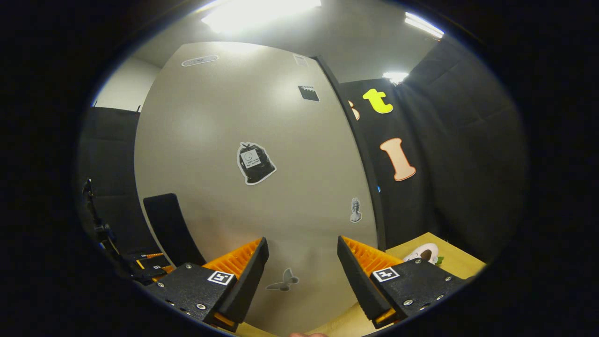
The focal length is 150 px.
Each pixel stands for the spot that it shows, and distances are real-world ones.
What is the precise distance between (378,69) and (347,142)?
1423 mm

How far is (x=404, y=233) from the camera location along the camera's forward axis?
67.0 centimetres

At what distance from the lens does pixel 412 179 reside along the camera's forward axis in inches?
28.42

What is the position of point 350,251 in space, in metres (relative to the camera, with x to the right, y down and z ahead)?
(0.041, 0.074, 0.102)

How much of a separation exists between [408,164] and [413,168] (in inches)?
1.68

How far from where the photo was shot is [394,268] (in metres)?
0.06

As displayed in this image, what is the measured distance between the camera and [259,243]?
12.3 centimetres

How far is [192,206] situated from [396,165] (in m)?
0.95

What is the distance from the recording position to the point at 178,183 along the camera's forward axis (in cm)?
10.3

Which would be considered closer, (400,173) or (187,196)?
(187,196)

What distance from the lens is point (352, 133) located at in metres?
0.29

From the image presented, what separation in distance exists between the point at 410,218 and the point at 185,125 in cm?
103.5

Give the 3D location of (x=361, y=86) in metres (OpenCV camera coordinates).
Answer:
(0.510, -0.807, 0.981)

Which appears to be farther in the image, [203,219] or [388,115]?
[388,115]

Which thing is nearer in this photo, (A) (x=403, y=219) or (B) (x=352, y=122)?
(B) (x=352, y=122)

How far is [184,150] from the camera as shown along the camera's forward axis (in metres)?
0.11

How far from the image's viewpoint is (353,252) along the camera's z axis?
0.340 ft

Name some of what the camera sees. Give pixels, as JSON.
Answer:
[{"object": "cabinet door", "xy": [262, 140]}]
